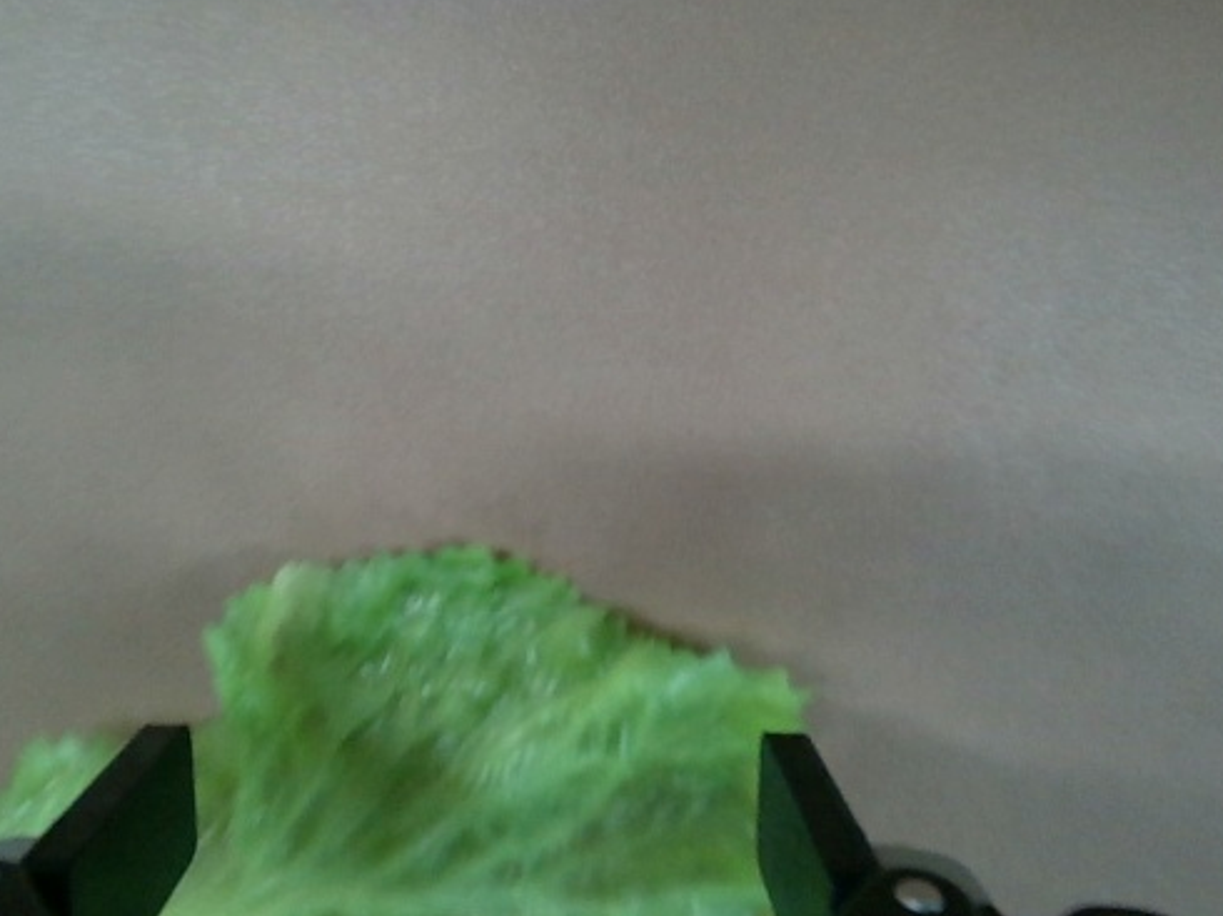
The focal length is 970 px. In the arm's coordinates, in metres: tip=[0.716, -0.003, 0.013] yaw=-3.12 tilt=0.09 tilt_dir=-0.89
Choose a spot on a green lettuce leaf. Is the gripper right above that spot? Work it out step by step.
Green lettuce leaf: at (477, 787)
Spot straight below the gripper: (484, 754)
Offset right in the picture ≈ 0.000 m
Offset up in the picture ≈ -0.005 m
Picture right, in the arm's axes = (cos(yaw), sin(yaw)) = (cos(-3.12), sin(-3.12)) = (-1.000, -0.022)
Picture up, in the arm's axes = (-sin(yaw), cos(yaw)) = (0.022, -1.000)
Move = offset right × picture right + offset up × picture up = 0.000 × (-1.000, -0.022) + (-0.005) × (0.022, -1.000) = (0.000, 0.005) m
New position = tip + move = (0.716, -0.003) + (0.000, 0.005) = (0.716, 0.002) m
Distance to move = √(0.000² + 0.005²) = 0.005 m
Lined up (within 0.02 m)? 0.005 < 0.02, so yes
